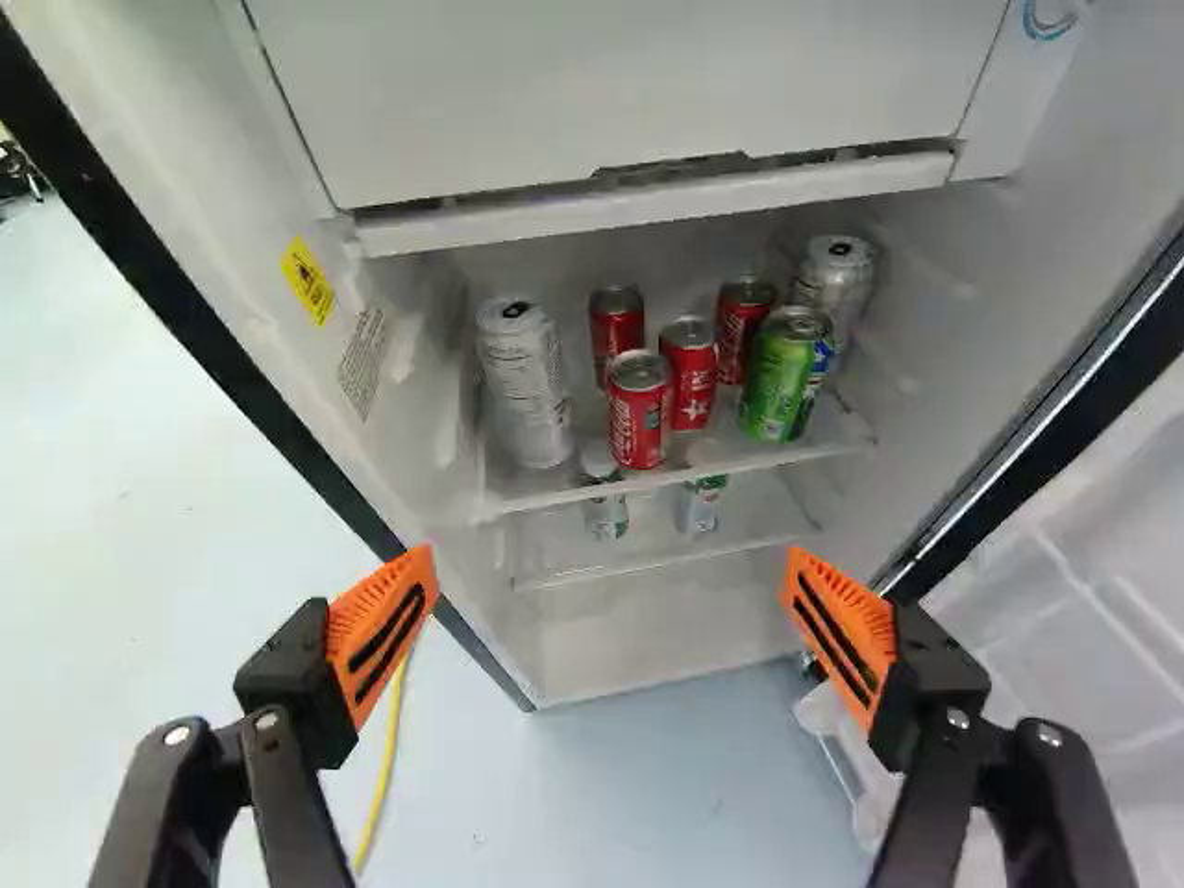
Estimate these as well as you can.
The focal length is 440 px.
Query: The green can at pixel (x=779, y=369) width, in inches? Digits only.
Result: 2.0
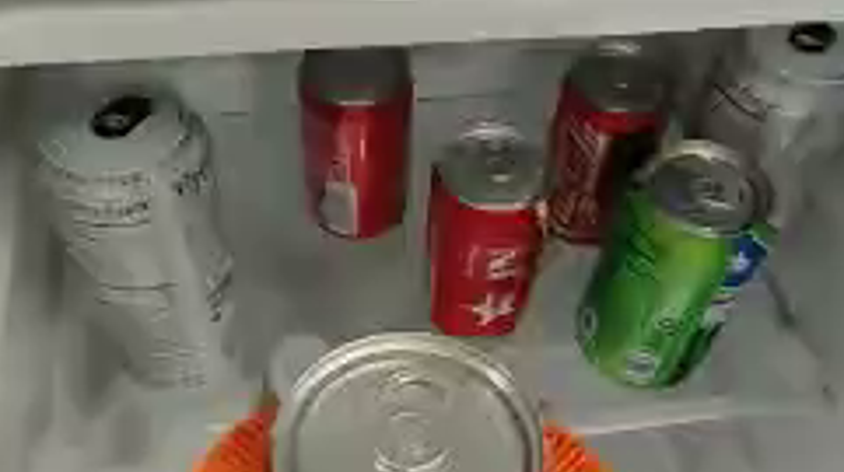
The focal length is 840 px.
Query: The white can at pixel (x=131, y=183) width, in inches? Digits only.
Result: 2.2
